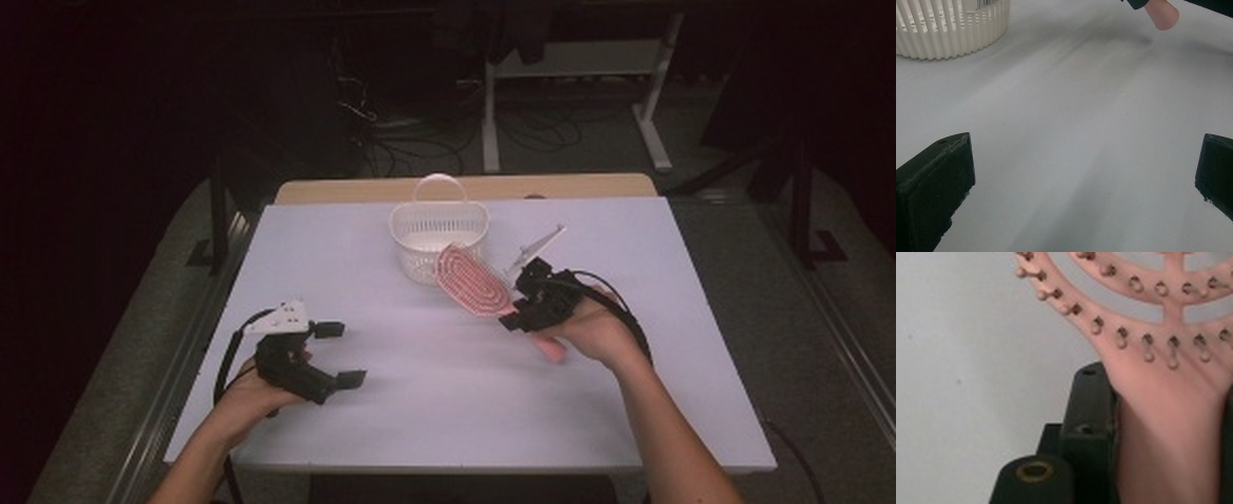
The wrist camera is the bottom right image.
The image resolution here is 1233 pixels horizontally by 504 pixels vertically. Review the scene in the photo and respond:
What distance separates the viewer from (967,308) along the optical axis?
0.197m

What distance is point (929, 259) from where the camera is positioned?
0.207 meters

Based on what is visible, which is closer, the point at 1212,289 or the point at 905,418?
the point at 1212,289

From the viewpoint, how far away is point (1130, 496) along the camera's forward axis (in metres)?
0.085

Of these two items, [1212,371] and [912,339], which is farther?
[912,339]

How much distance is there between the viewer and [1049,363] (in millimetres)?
183

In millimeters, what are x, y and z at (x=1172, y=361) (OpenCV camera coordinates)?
(19, -3, 78)

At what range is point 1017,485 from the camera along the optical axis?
0.065 metres

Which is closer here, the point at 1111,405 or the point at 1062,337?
the point at 1111,405

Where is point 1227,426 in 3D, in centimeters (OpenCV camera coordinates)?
(2.9, 0.9, 8.0)

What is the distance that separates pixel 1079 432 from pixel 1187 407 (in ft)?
0.070

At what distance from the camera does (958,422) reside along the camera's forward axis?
0.184m

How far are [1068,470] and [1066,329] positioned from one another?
12.3cm

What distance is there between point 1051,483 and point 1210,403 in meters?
0.034

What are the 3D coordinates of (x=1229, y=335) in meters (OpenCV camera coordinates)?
(0.028, -0.007, 0.076)

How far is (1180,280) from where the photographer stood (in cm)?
7.3

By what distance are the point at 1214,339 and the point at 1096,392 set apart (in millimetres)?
24

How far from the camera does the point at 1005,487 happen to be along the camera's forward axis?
6.5 cm

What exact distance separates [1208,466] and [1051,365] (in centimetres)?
10.7

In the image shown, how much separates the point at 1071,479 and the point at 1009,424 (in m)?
0.115

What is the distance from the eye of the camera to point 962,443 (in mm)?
181
